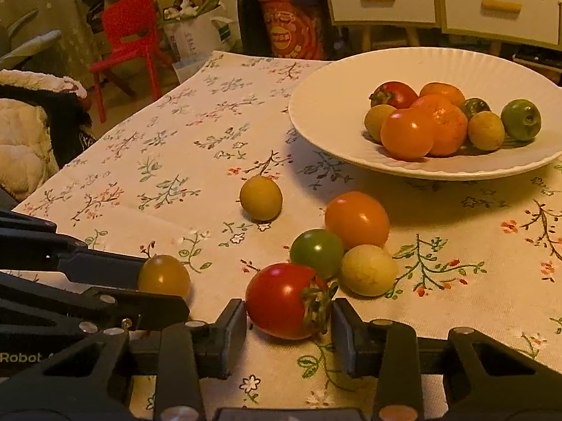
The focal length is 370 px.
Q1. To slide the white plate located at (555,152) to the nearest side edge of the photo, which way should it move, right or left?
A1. right

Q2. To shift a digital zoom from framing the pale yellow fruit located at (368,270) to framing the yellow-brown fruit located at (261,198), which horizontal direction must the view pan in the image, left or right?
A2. left

